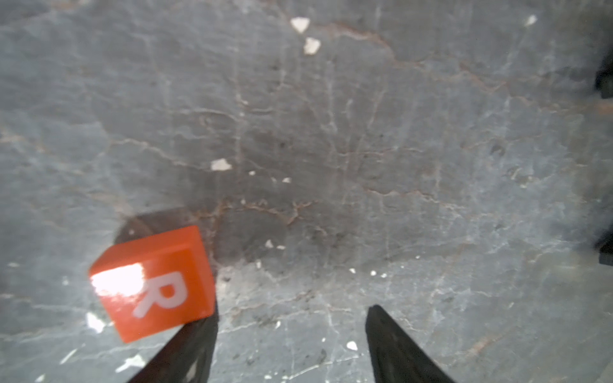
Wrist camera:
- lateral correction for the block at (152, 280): left
